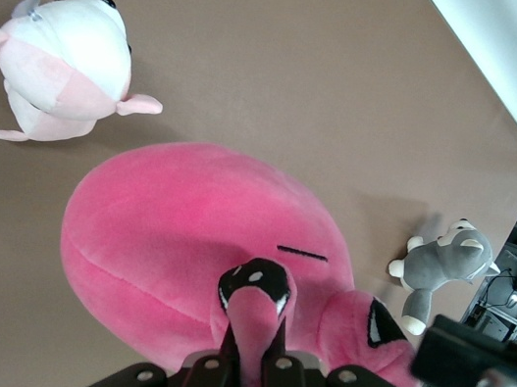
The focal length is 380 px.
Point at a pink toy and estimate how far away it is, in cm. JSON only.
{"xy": [189, 238], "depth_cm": 18.5}
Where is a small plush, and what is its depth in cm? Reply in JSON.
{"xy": [461, 255], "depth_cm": 74.8}
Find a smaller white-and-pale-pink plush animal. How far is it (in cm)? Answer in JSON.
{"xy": [63, 49], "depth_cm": 29.9}
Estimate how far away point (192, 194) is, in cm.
19.3
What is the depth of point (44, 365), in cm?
52.3
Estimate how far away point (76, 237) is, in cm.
18.5
